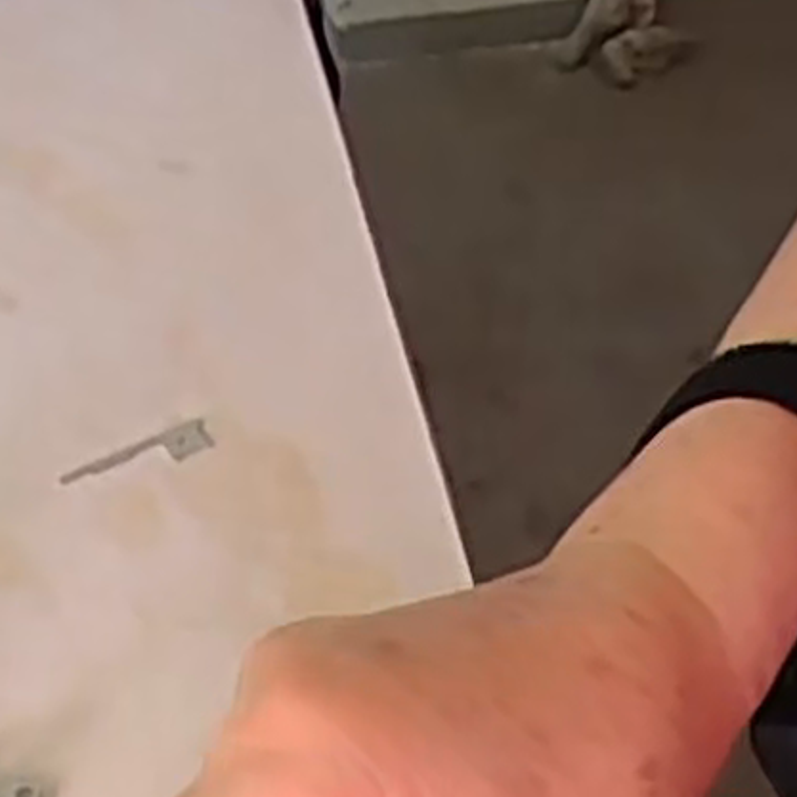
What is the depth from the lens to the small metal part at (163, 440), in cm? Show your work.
Edges: (63, 486), (209, 426)
Actual size across the view: about 4.5 cm
Apparent size = sqrt((209 - 63)^2 + (486 - 426)^2) = 158 px
Focal length: about 1480 px
Distance from the camera = focal length * actual size / apparent size = 1480 * 4.5 / 158 = 42.2 cm
